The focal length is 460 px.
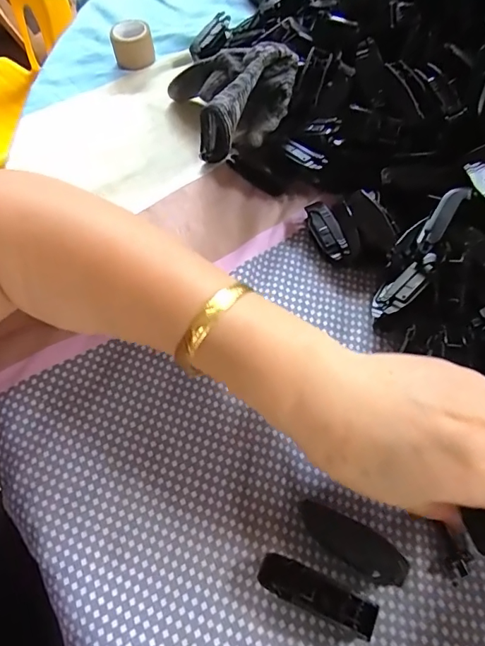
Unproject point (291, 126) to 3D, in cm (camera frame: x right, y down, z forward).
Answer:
(3.5, -14.3, 33.3)

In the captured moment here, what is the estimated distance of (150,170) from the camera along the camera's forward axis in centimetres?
35.4

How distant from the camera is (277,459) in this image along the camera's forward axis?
243 mm

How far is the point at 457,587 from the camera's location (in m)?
0.220

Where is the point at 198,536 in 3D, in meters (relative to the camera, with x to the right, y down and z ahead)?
(-0.022, 0.108, 0.228)

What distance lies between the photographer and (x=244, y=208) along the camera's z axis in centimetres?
32.8

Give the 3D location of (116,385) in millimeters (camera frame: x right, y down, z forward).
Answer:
(-72, 36, 262)

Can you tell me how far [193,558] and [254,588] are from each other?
3.3cm

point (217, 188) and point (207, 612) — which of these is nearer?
point (207, 612)

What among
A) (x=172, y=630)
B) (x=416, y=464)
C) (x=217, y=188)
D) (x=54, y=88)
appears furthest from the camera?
(x=54, y=88)

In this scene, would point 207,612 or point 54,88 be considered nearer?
point 207,612

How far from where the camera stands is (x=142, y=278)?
0.738ft

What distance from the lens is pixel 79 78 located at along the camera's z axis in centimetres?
40.9

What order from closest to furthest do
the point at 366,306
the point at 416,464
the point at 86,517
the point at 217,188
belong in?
the point at 416,464, the point at 86,517, the point at 366,306, the point at 217,188

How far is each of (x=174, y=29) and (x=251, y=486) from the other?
432mm

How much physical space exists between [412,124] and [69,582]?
0.342 metres

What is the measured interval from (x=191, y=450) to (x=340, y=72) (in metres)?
0.271

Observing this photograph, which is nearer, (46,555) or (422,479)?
(422,479)

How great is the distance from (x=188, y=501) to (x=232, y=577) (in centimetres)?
4.2

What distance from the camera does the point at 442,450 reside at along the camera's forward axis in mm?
183

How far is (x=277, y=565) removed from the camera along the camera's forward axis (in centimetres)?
21.1

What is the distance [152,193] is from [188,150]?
0.166 ft

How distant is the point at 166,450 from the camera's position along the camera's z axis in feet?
0.814
